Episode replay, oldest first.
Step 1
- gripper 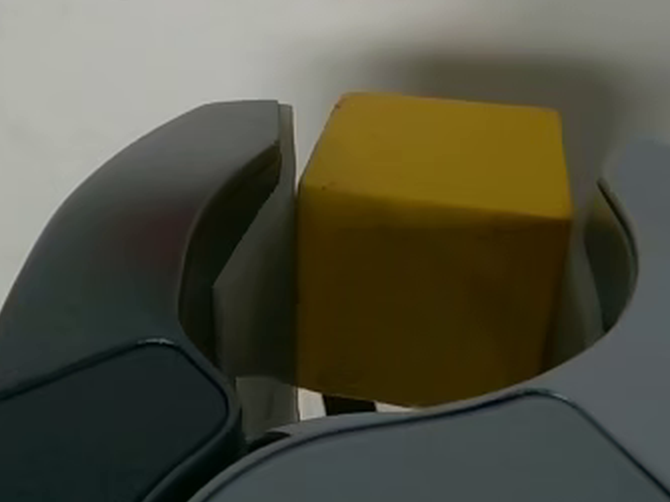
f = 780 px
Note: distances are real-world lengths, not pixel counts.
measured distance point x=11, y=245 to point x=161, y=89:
3.1 in
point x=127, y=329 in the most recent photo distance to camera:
3.0 in
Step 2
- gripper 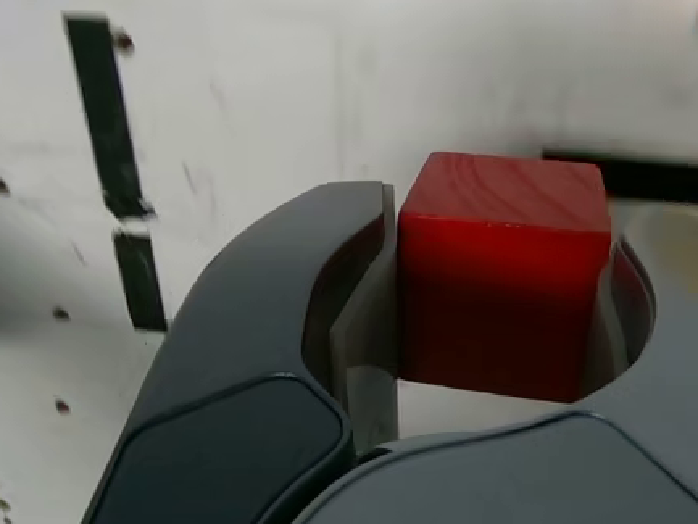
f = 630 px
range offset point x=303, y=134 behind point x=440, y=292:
5.6 in
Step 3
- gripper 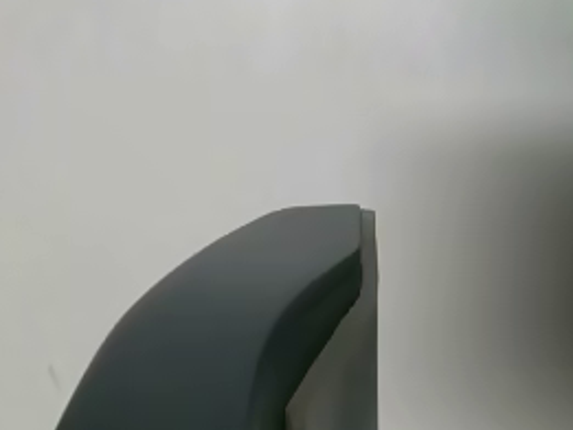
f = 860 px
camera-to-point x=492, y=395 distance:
10.4 in
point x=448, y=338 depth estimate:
10.2 in
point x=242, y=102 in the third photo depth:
9.9 in
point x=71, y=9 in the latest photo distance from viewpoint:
10.2 in
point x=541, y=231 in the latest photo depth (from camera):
9.4 in
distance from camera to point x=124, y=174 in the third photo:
10.7 in
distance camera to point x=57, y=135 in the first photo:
8.8 in
